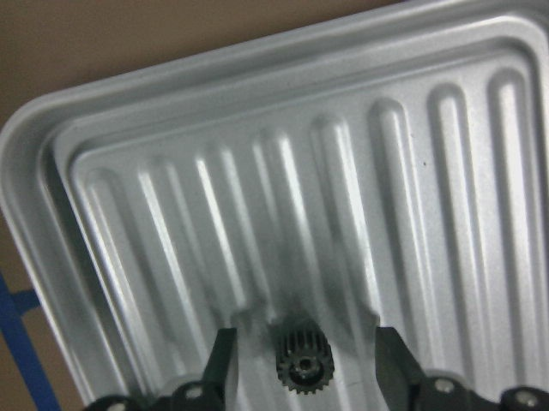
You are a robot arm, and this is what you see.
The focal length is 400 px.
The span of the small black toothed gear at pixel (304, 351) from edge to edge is 20 mm.
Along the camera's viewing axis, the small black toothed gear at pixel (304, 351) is 145 mm out.
